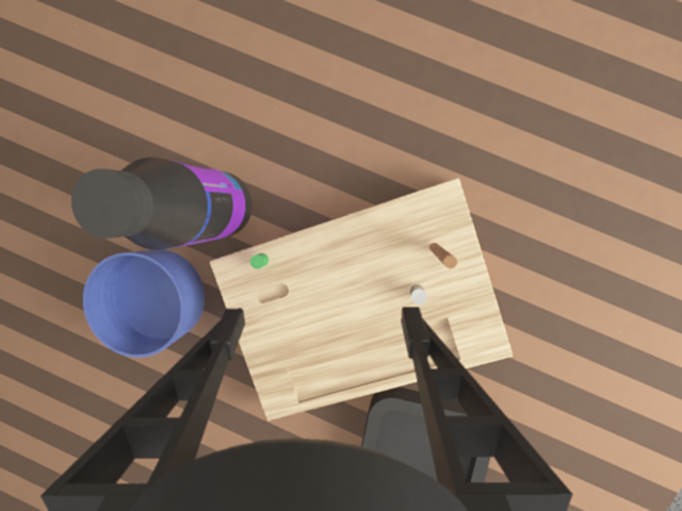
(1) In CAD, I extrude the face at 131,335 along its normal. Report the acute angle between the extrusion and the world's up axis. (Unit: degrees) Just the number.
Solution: 87
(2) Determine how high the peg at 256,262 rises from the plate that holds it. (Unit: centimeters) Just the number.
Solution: 1.1
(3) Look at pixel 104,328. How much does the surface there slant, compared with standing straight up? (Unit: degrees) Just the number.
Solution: 2
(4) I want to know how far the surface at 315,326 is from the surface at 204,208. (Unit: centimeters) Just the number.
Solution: 10.5
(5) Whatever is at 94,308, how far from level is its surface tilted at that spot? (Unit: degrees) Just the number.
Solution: 88
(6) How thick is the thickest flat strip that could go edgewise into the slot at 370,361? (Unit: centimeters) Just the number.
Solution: 2.9
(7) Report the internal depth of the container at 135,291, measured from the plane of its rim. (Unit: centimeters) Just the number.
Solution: 3.0
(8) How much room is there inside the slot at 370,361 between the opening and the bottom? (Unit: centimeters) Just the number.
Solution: 0.4
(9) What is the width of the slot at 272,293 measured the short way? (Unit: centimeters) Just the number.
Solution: 0.9
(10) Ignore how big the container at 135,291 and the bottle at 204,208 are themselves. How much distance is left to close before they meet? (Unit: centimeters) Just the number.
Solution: 2.4
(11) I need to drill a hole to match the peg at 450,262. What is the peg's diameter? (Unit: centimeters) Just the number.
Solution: 0.6
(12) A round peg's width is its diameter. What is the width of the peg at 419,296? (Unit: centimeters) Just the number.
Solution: 0.9
